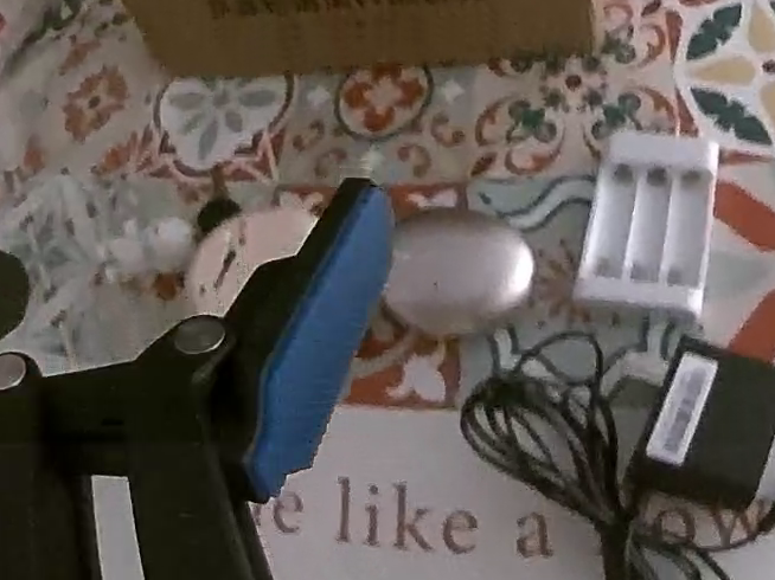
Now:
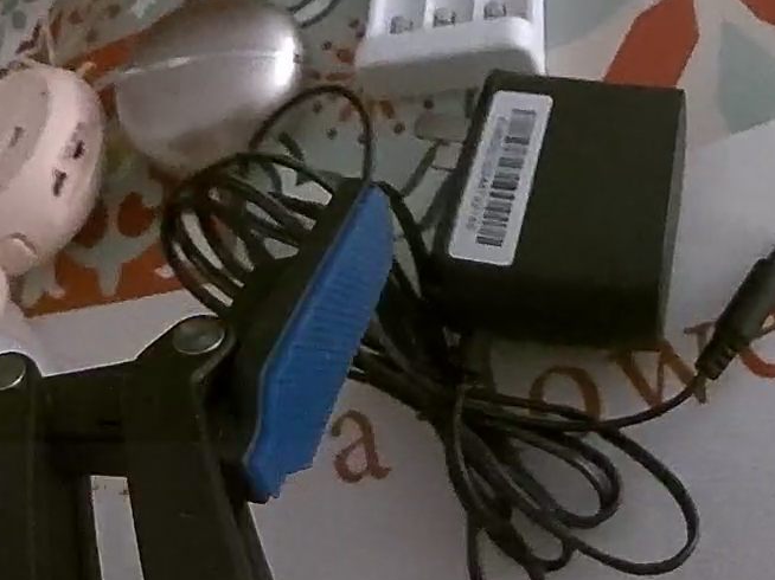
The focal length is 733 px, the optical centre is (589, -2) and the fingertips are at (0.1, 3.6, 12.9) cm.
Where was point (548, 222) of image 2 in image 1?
[705, 441]
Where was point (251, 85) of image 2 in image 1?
[493, 287]
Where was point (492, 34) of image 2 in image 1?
[675, 297]
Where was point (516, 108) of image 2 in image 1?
[695, 367]
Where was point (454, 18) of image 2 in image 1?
[646, 273]
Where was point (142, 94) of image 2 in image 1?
[407, 273]
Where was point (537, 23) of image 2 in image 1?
[702, 286]
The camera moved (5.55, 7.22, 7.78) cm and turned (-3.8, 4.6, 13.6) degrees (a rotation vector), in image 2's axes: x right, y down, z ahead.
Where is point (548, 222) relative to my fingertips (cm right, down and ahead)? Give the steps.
In image 1: (705, 441)
Lens distortion: too large to triangulate
Depth by eye ~ 12.3 cm
Right of the camera = (x - centre x) * depth / focal length = (548 - 589) * 12.3 / 733 = -0.7 cm
Down from the camera = (y - centre y) * depth / focal length = (222 - (-2)) * 12.3 / 733 = 3.8 cm
Offset = (right, down, depth) - fingertips = (-0.7, 3.8, 12.3) - (0.1, 3.6, 12.9) = (-0.8, 0.2, -0.6) cm
Would the fingertips close on that exact spot? yes
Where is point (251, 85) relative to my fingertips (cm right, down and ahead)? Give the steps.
In image 1: (493, 287)
Lens distortion: too large to triangulate
Depth by eye ~ 16.4 cm
Right of the camera ~ -8.2 cm
Down from the camera ~ 2.1 cm
Offset = (right, down, depth) - fingertips = (-8.2, 2.1, 16.4) - (0.1, 3.6, 12.9) = (-8.3, -1.5, 3.5) cm
Would the fingertips close on that exact spot? no
